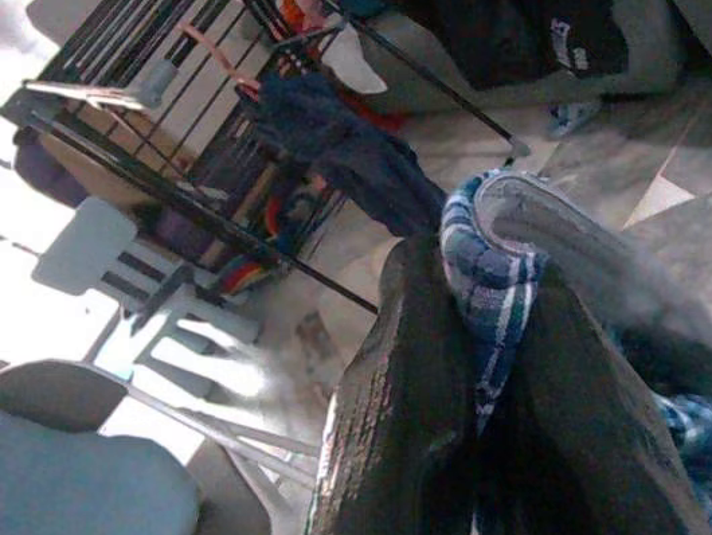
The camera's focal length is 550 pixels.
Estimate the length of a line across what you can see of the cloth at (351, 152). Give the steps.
True size ≈ 8.9 cm
Edges: (328, 183), (371, 126)
Apparent size = √((371 − 328)² + (183 − 126)²) = 71 px
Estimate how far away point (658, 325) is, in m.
0.142
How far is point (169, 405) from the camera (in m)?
0.843
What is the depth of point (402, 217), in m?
0.714
